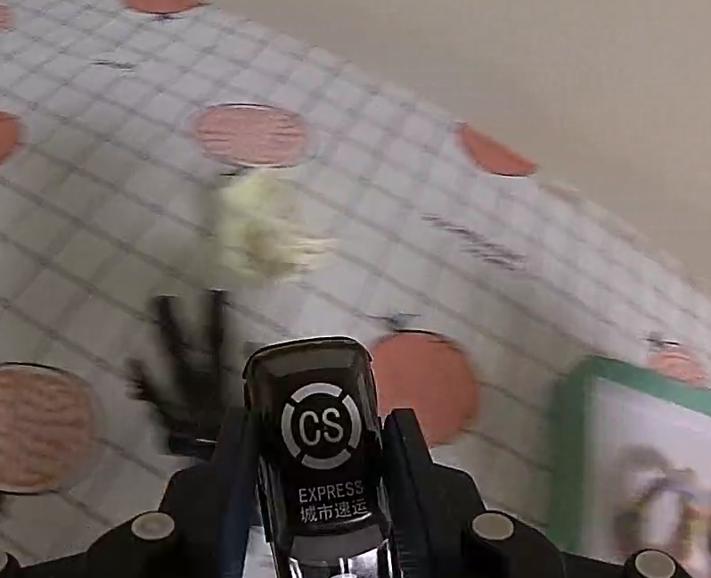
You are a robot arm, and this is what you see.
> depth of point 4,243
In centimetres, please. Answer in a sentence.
The camera sees point 4,243 at a depth of 23.1 centimetres.
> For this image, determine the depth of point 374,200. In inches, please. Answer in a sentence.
The depth of point 374,200 is 12.6 inches.
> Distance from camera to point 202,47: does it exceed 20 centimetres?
Yes
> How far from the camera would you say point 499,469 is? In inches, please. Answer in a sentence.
Relative to the camera, point 499,469 sits at a depth of 9.8 inches.
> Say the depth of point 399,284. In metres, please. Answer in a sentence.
From where the picture was taken, point 399,284 is about 0.292 metres away.
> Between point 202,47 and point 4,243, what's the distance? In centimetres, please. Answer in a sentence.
The segment joining point 202,47 and point 4,243 has a length of 20.7 centimetres.
